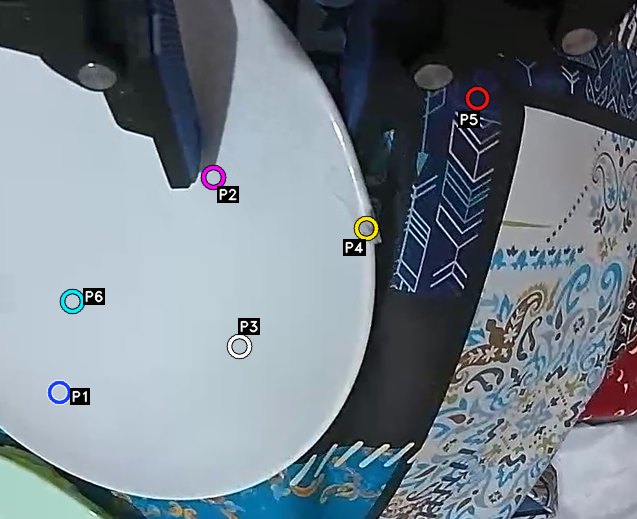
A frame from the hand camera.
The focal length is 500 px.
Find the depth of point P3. 136 mm
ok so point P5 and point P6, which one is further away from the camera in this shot point P6
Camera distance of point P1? 162 mm
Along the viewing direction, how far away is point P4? 108 mm
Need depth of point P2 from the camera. 124 mm
